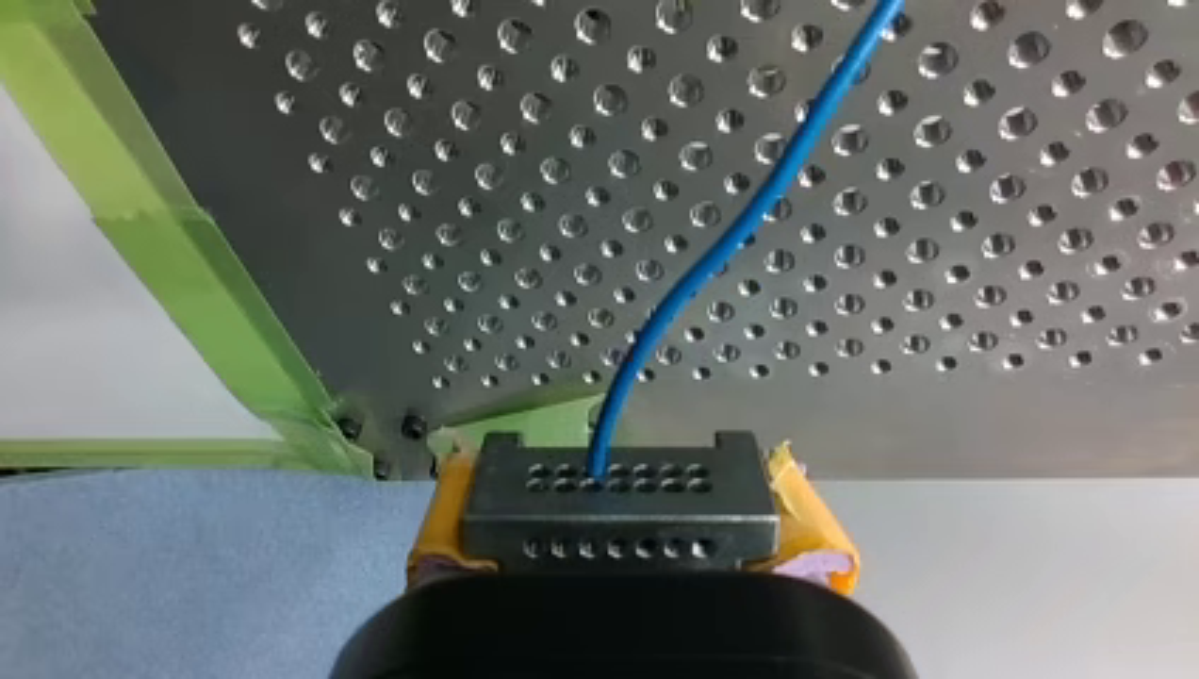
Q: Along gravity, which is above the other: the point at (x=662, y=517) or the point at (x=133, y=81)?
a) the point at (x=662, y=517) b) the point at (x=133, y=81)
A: a
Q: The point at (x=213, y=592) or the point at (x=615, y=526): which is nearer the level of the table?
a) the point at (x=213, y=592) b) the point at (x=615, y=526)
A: a
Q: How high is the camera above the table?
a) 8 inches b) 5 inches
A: a
